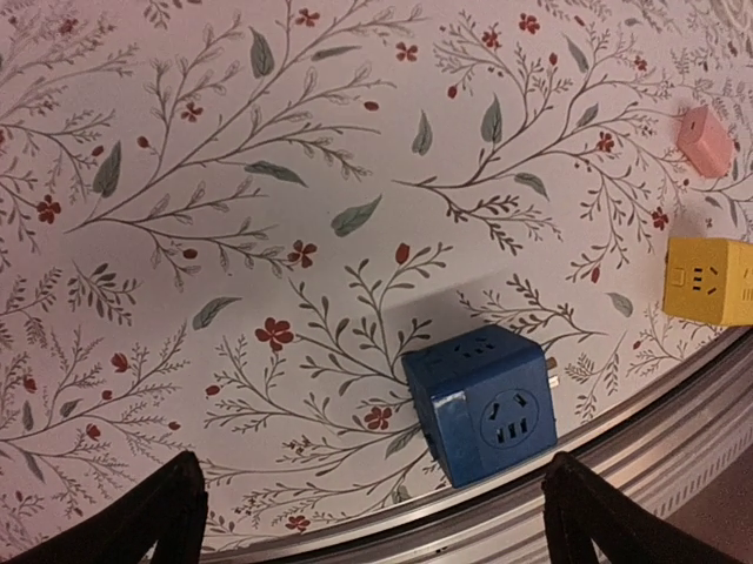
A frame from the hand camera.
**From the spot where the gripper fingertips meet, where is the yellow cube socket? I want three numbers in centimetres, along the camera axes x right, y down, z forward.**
(22.8, -5.6, 11.3)

